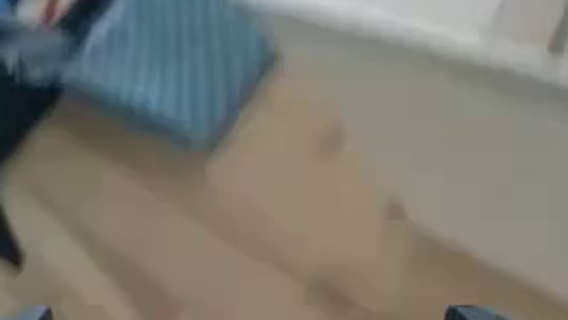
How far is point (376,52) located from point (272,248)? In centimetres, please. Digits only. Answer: 24.7
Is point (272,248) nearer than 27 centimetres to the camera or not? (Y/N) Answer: N
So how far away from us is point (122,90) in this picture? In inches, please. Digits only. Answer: 23.0
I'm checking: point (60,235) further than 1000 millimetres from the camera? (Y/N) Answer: N
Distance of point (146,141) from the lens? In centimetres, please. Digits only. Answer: 58.4
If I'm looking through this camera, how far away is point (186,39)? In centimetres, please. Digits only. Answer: 58.7
